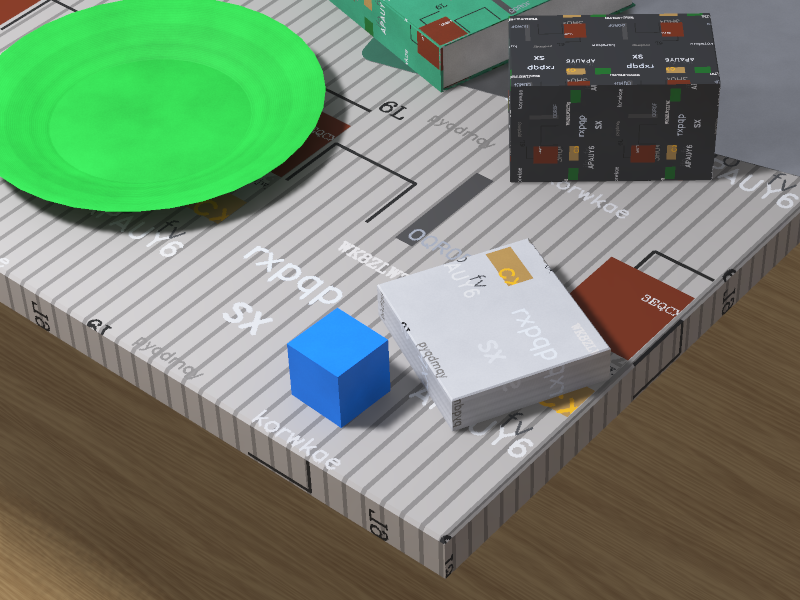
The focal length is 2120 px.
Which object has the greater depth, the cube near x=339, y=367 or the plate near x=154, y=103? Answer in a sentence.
It would be the plate.

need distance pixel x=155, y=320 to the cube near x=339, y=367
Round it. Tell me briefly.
Somewhere around 13 cm.

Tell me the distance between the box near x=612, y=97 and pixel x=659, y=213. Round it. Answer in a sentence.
The distance is about 7 cm.

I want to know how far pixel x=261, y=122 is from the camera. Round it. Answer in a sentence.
It's about 126 cm away.

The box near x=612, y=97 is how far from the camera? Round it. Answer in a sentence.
It's roughly 118 cm from the lens.

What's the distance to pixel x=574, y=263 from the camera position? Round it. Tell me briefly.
117 cm from the camera.

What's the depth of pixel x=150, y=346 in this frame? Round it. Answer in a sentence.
The depth is 113 cm.

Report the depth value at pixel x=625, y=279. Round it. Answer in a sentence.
That's 116 cm.

